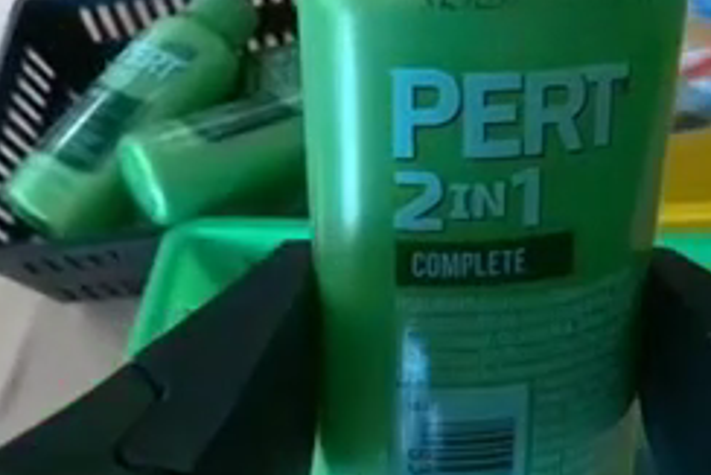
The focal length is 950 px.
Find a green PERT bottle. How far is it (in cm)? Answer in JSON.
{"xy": [490, 4], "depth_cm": 7.9}
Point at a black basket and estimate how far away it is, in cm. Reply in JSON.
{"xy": [77, 21], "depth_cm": 33.5}
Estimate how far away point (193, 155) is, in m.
0.259
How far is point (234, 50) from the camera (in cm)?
30.5
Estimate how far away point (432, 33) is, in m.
0.079
